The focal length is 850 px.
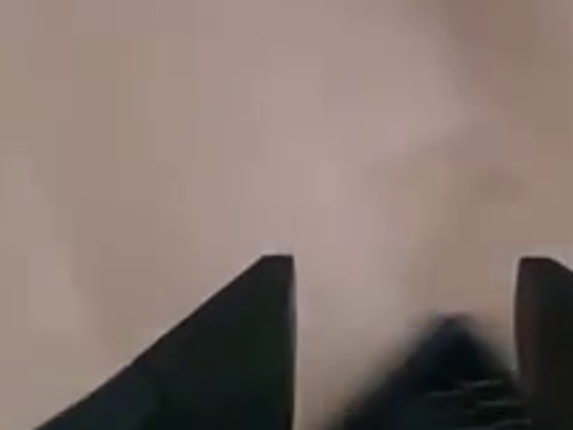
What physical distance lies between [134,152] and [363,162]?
74 millimetres

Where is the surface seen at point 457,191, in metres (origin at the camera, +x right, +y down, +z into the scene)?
(0.056, -0.008, 0.275)

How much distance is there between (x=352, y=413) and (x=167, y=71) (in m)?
0.125

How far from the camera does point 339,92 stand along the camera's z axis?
0.282 metres

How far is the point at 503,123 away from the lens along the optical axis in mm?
282

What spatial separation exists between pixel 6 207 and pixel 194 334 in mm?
202

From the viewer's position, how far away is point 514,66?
0.287 m

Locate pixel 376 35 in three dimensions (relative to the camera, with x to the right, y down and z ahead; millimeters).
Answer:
(31, -62, 288)

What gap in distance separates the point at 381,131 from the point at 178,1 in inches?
3.27

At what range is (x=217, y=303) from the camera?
0.302 feet

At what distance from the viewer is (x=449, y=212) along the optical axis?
10.77 inches

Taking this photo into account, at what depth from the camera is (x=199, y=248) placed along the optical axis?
268 millimetres

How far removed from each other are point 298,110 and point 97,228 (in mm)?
75

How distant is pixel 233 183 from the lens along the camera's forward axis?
27.3cm

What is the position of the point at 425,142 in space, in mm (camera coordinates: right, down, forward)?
(47, -24, 279)

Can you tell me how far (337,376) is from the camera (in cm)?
26.0

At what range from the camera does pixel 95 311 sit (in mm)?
262
